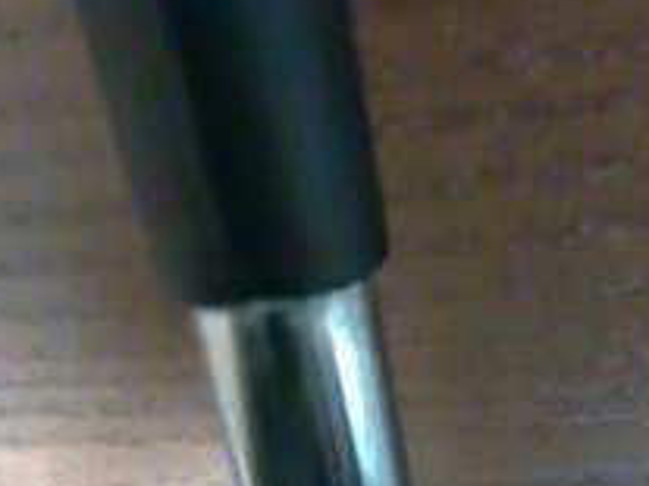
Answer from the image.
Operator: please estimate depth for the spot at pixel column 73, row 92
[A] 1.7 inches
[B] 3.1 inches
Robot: B
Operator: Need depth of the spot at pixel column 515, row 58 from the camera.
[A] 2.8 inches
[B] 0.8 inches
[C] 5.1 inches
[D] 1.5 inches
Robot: A
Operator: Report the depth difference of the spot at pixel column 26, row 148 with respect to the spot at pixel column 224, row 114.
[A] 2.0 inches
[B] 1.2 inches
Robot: B
